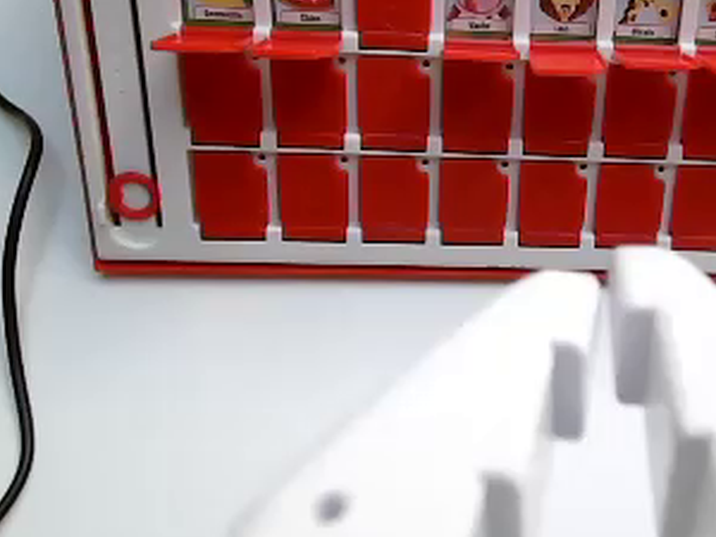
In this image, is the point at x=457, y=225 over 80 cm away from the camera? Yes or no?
no
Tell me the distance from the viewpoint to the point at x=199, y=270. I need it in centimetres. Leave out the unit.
35.6
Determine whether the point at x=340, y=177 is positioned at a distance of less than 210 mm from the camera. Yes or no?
no
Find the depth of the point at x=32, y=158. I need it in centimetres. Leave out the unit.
35.9
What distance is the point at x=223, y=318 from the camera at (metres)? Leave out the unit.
0.353
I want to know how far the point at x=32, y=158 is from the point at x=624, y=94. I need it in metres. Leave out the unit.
0.236
